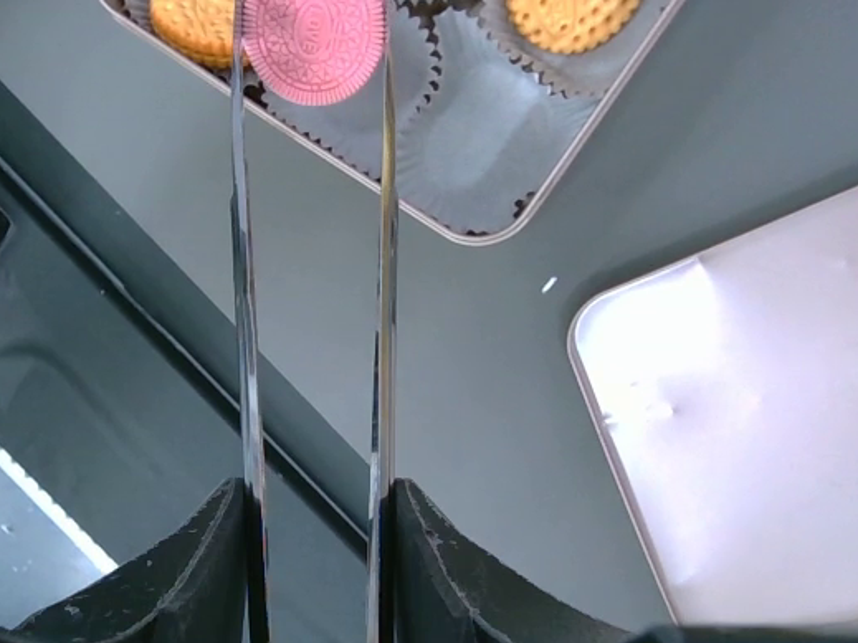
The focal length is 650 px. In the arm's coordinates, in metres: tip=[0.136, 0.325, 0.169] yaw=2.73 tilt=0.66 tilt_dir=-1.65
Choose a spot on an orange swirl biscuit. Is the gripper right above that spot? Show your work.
Orange swirl biscuit: pixel (579, 32)
Where the gripper would land: (411, 360)
Offset right in the image ≈ 0.059 m
Offset up in the image ≈ 0.128 m
Image right, in the arm's axes = (cos(yaw), sin(yaw)) = (cos(2.73), sin(2.73)) = (-0.916, 0.400)
Image up, in the arm's axes = (-sin(yaw), cos(yaw)) = (-0.400, -0.916)
Move = offset right × image right + offset up × image up = 0.059 × (-0.916, 0.400) + 0.128 × (-0.400, -0.916) = (-0.105, -0.094) m
Goal = tip + move = (0.136, 0.325) + (-0.105, -0.094) = (0.031, 0.231) m
Length of the move = √((-0.105)² + (-0.094)²) = 0.141 m
Lined up (within 0.02 m)? 0.141 ≥ 0.02, so no
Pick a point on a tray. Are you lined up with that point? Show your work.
Tray: pixel (528, 207)
Where the gripper would land: (411, 360)
Offset right in the image ≈ 0.044 m
Offset up in the image ≈ 0.066 m
Image right, in the arm's axes = (cos(yaw), sin(yaw)) = (cos(2.73), sin(2.73)) = (-0.916, 0.400)
Image up, in the arm's axes = (-sin(yaw), cos(yaw)) = (-0.400, -0.916)
Move = offset right × image right + offset up × image up = 0.044 × (-0.916, 0.400) + 0.066 × (-0.400, -0.916) = (-0.067, -0.043) m
Goal = tip + move = (0.136, 0.325) + (-0.067, -0.043) = (0.069, 0.282) m
Length of the move = √((-0.067)² + (-0.043)²) = 0.080 m
Lined up (within 0.02 m)? 0.080 ≥ 0.02, so no
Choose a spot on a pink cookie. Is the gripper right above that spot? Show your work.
Pink cookie: pixel (314, 50)
Where the gripper would land: (411, 360)
Offset right in the image ≈ -0.025 m
Offset up in the image ≈ 0.112 m
Image right, in the arm's axes = (cos(yaw), sin(yaw)) = (cos(2.73), sin(2.73)) = (-0.916, 0.400)
Image up, in the arm's axes = (-sin(yaw), cos(yaw)) = (-0.400, -0.916)
Move = offset right × image right + offset up × image up = -0.025 × (-0.916, 0.400) + 0.112 × (-0.400, -0.916) = (-0.022, -0.113) m
Goal = tip + move = (0.136, 0.325) + (-0.022, -0.113) = (0.114, 0.212) m
Length of the move = √((-0.022)² + (-0.113)²) = 0.115 m
Lined up (within 0.02 m)? 0.115 ≥ 0.02, so no
